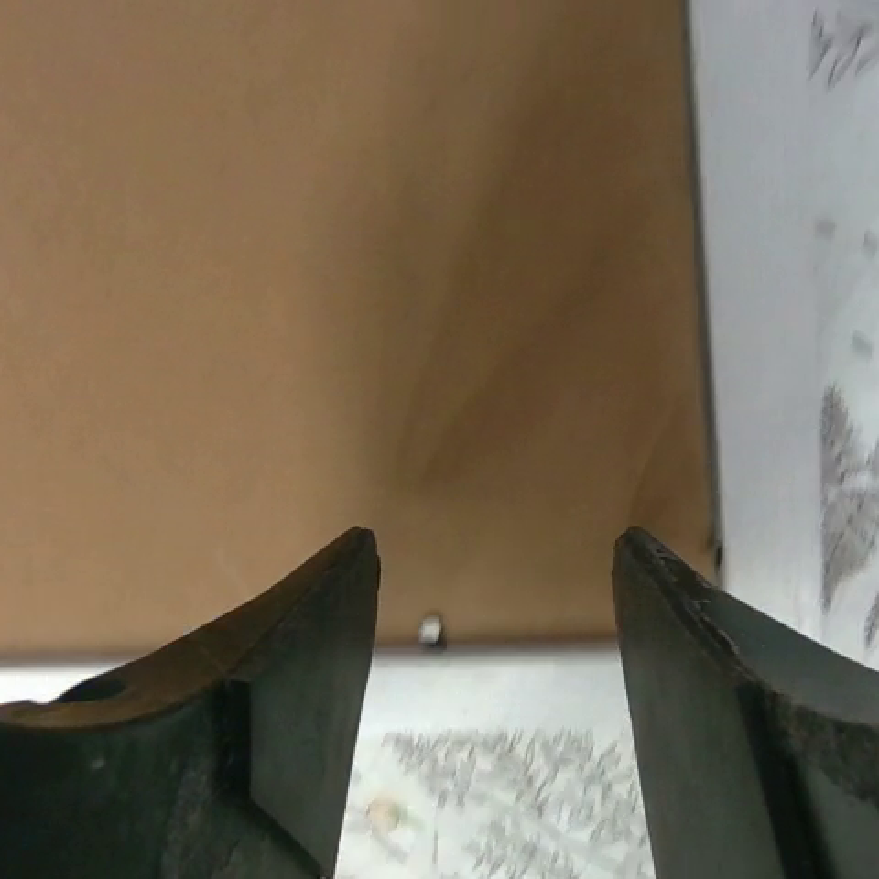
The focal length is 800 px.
how far r the fingers from the brown backing board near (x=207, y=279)
I need it in millimetres.
77
